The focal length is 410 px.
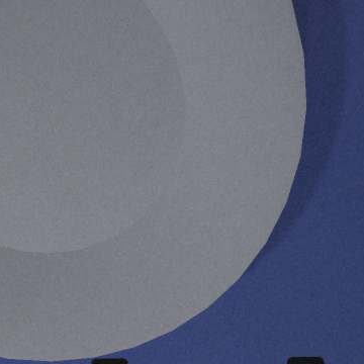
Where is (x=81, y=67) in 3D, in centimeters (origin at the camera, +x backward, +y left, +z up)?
(-19.2, 4.6, 5.2)

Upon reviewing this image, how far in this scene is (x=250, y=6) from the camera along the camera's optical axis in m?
0.169

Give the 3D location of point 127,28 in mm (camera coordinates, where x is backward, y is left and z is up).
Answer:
(-186, 24, 68)

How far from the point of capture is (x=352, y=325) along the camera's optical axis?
8.63 inches

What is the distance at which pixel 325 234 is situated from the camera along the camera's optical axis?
0.207 metres

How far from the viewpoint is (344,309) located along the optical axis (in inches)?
8.55

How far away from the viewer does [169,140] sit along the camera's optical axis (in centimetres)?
19.7

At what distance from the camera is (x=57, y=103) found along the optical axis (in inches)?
7.74

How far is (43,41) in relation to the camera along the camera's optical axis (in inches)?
7.48

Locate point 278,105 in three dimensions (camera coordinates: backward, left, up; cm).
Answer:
(-17.7, -4.2, 3.3)

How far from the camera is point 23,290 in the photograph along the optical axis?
0.708ft

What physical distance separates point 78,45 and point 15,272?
117mm

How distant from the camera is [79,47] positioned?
19.0 centimetres
